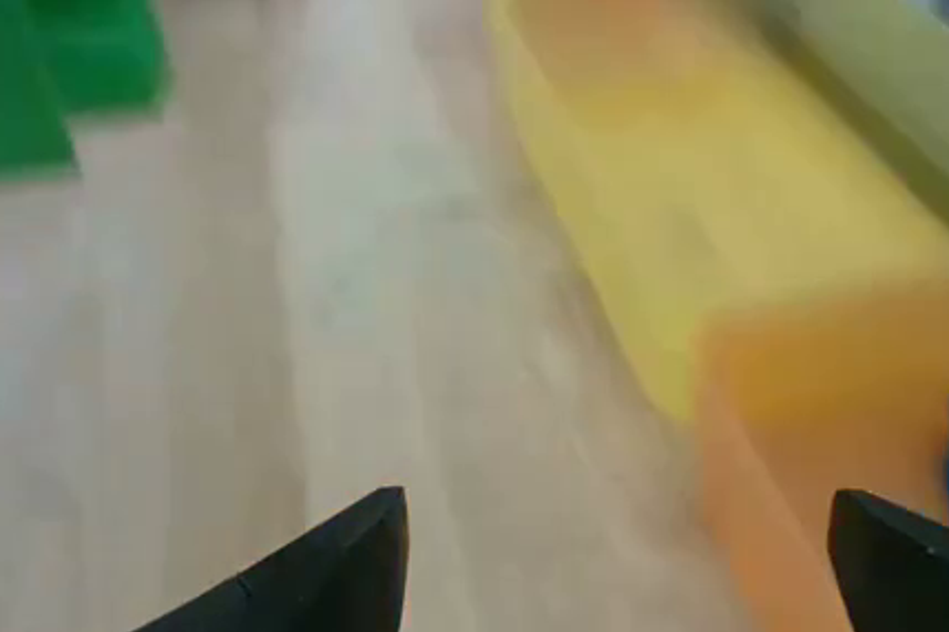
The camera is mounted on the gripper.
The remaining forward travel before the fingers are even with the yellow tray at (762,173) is 28cm.
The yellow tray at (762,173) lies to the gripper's right.
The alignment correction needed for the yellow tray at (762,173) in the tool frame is 9cm to the right and 4cm up.
